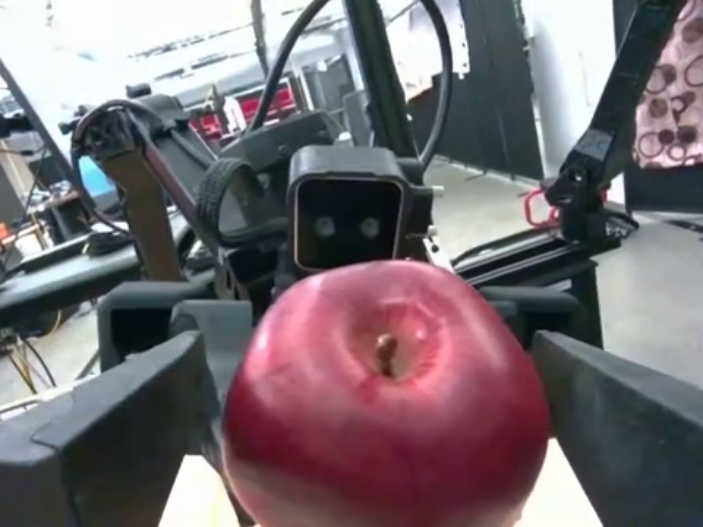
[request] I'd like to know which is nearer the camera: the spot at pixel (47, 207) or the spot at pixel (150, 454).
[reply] spot at pixel (150, 454)
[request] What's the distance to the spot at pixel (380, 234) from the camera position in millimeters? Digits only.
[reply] 198
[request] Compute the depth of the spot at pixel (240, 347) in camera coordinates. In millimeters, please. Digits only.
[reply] 154
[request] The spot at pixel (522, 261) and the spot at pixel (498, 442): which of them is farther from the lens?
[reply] spot at pixel (522, 261)
